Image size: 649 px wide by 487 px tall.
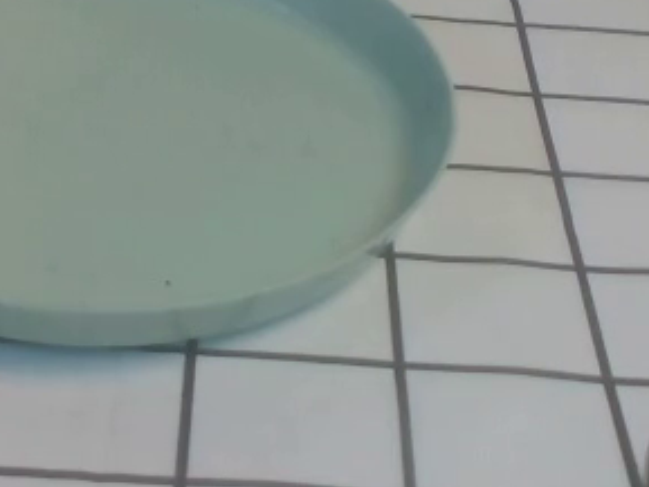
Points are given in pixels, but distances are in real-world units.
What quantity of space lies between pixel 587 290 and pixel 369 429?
0.254 ft

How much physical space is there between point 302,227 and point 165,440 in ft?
0.262

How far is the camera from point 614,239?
36.7cm

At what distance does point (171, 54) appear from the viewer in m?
0.408

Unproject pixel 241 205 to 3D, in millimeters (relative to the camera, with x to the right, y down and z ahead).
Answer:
(-22, -10, 357)

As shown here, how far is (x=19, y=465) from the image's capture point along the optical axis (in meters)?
0.286

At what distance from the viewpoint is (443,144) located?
36.7 centimetres

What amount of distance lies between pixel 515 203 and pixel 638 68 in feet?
0.280

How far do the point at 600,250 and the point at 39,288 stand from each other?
0.146 meters

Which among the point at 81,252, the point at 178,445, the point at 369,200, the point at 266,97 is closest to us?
the point at 178,445

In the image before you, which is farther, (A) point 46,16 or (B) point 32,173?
(A) point 46,16

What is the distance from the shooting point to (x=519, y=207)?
0.373 m

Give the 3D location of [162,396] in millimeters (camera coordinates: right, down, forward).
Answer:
(-37, 35, 306)

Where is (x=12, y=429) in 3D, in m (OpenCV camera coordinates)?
(-0.068, 0.041, 0.294)

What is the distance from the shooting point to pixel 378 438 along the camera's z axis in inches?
11.95

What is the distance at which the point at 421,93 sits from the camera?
39.1cm

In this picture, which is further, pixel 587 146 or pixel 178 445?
pixel 587 146

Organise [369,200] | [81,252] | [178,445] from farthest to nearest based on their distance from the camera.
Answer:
[369,200], [81,252], [178,445]

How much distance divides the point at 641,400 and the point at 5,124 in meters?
0.184

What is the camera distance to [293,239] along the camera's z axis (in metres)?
0.349

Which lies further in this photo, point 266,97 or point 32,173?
point 266,97

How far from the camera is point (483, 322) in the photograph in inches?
13.25

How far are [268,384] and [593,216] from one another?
11.2cm
